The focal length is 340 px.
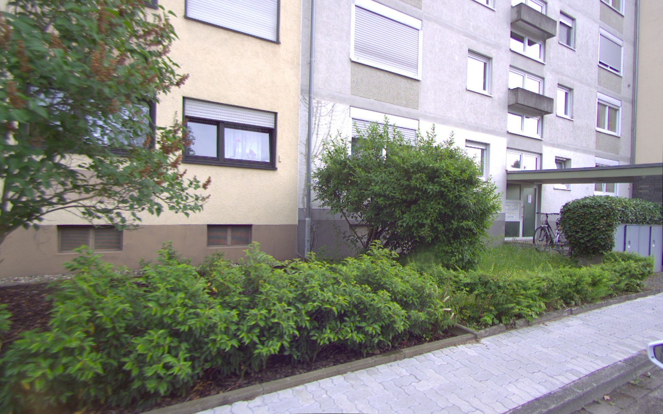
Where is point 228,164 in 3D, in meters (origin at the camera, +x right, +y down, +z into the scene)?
(-2.21, -0.91, 7.15)

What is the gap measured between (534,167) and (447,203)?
7.55 metres

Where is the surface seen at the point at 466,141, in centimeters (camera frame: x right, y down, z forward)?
(430, -212, 1104)

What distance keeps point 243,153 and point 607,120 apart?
19.3 meters

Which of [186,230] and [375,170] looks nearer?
[375,170]

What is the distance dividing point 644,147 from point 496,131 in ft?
34.4

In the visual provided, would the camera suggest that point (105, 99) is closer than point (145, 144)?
Yes

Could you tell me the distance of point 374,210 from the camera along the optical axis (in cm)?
582

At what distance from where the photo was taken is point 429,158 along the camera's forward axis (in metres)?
5.59

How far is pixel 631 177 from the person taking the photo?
883 cm

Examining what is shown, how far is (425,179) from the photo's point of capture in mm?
5436

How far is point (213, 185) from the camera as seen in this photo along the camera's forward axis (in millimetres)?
6985

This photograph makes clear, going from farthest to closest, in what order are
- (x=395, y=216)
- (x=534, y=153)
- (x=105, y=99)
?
(x=534, y=153)
(x=395, y=216)
(x=105, y=99)

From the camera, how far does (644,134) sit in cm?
1638

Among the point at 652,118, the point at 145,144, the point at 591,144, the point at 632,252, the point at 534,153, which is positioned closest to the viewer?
the point at 145,144

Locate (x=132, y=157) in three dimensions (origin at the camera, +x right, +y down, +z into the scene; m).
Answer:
(-2.13, -0.53, 3.60)

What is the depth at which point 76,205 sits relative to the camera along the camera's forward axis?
254 centimetres

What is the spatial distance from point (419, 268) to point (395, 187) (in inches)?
51.2

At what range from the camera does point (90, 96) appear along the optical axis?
2.05 m

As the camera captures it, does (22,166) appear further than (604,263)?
No

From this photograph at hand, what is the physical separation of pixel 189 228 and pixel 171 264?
6.89 feet

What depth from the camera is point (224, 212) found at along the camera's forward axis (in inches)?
282

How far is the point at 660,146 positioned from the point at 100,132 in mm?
21716
